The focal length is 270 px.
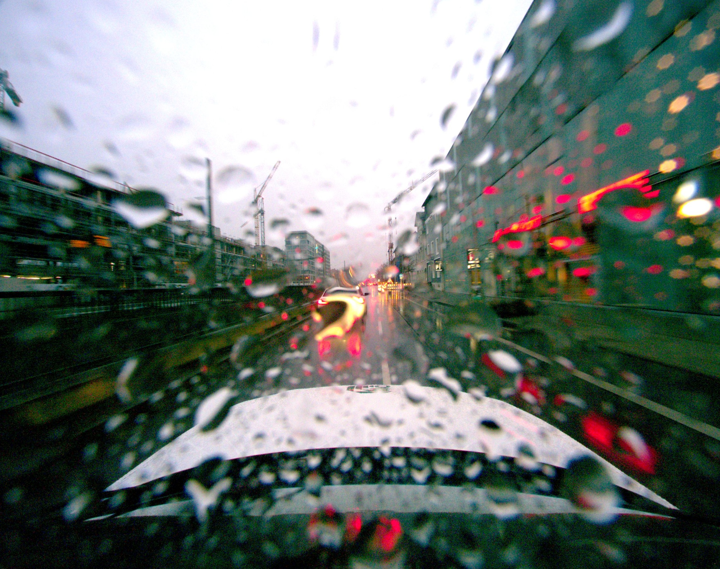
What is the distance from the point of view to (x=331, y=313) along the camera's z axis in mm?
9676

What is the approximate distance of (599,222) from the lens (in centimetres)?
1175

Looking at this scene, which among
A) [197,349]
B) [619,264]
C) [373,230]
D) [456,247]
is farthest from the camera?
[373,230]

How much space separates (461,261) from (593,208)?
61.2ft

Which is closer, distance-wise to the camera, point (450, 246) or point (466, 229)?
point (466, 229)

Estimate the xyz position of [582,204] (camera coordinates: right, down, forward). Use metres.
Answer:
(10.24, -3.65, 12.71)

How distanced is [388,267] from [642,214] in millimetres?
39599

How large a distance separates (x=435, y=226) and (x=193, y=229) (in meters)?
62.0

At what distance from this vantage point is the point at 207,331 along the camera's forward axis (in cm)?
565

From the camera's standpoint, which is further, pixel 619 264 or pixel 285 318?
pixel 619 264

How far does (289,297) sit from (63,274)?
4848 centimetres

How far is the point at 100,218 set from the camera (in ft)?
150

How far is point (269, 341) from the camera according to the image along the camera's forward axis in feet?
23.3

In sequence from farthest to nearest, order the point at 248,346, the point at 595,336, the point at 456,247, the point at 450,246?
1. the point at 450,246
2. the point at 456,247
3. the point at 595,336
4. the point at 248,346

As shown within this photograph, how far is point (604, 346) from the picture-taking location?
621cm

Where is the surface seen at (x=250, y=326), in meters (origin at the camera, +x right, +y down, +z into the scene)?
(-3.02, 1.12, 7.07)

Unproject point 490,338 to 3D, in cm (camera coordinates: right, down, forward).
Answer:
(333, 146, 716)

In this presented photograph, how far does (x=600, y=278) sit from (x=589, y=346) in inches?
312

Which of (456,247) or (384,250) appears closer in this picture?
(456,247)

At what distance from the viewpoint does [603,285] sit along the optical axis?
462 inches

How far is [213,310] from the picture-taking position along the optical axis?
581 centimetres

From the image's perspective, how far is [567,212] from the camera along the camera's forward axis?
13.7 metres

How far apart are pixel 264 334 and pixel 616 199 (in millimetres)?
14009
